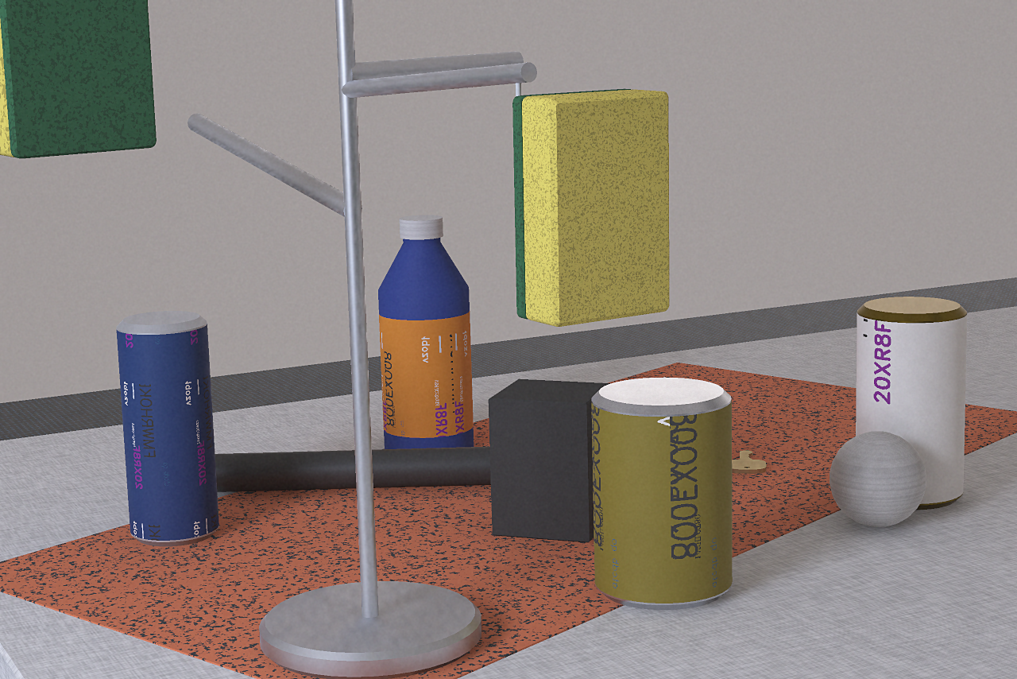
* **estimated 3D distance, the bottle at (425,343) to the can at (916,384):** 34.0 cm
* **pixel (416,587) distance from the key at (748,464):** 33.9 cm
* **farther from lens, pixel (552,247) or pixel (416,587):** pixel (416,587)
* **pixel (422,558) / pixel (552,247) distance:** 36.0 cm
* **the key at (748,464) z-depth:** 125.0 cm
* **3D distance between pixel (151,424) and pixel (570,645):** 30.5 cm
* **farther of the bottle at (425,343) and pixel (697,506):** the bottle at (425,343)
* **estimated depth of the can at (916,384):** 112.9 cm
